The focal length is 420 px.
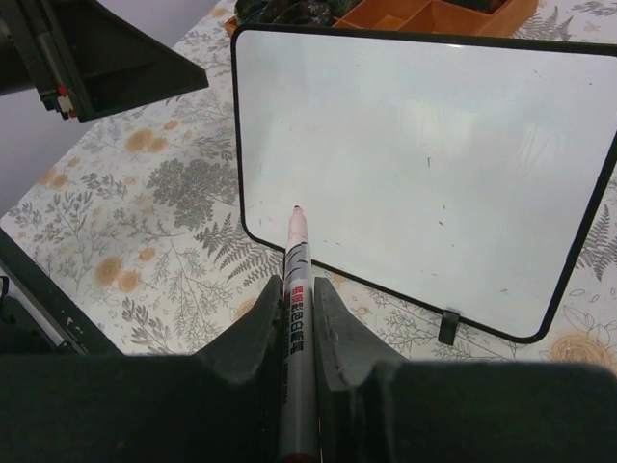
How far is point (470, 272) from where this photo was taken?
12.62 inches

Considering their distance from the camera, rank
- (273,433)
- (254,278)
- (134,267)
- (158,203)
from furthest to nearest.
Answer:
1. (158,203)
2. (134,267)
3. (254,278)
4. (273,433)

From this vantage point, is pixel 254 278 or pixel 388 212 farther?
pixel 254 278

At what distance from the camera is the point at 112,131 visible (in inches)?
25.94

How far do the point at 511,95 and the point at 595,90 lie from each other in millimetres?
43

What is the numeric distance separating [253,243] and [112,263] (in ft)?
0.625

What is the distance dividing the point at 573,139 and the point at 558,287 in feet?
0.337

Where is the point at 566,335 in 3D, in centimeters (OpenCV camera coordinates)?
(21.1, 8.5, 34.0)

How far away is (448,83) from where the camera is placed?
27.5cm

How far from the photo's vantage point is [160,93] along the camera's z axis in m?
0.268

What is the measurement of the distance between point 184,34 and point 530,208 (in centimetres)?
74.0

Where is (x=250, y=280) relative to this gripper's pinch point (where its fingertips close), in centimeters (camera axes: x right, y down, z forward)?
(-6.1, 3.3, 30.1)

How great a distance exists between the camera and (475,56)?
259mm

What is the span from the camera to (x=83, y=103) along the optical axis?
0.239 metres

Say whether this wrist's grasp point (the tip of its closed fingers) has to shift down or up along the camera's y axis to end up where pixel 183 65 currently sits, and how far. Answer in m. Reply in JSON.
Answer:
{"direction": "up", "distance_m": 0.127}

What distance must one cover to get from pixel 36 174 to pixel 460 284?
0.696 metres

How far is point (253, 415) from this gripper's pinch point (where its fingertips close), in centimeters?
9.4

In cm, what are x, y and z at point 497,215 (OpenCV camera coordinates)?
(13.2, -1.1, 29.1)

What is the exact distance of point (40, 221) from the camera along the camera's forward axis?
0.600m

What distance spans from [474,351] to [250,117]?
0.286m

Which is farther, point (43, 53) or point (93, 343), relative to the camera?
point (93, 343)

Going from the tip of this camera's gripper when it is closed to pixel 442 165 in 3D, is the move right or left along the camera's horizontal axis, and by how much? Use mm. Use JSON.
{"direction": "right", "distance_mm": 99}

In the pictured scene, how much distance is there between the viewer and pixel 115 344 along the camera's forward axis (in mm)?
456

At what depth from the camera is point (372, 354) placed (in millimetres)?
81

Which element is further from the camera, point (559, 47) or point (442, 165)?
point (442, 165)

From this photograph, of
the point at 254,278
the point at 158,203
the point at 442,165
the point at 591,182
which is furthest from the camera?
the point at 158,203

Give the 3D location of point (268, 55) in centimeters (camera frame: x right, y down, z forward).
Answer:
(-3.3, -14.5, 34.5)
